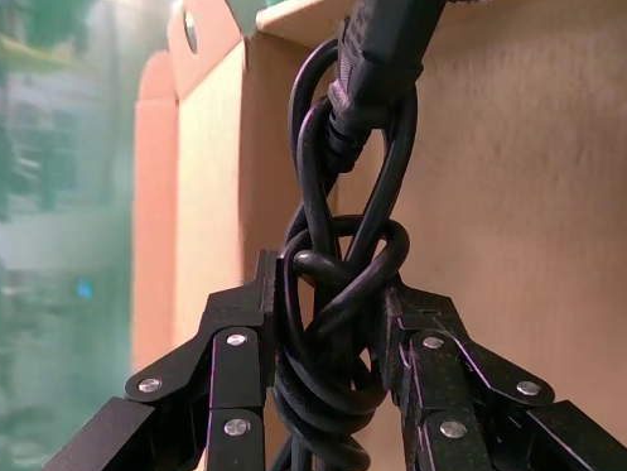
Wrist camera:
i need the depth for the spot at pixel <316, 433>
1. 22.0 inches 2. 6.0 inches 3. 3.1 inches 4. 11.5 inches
2.
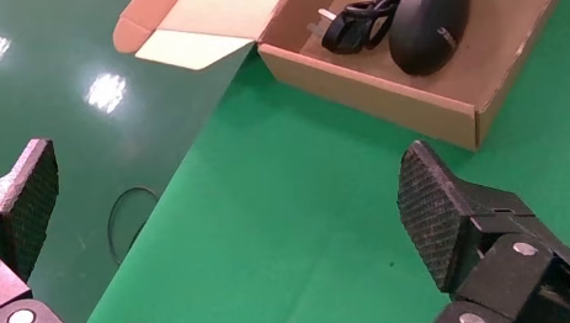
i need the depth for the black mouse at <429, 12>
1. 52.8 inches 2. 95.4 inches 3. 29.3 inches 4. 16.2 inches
4.
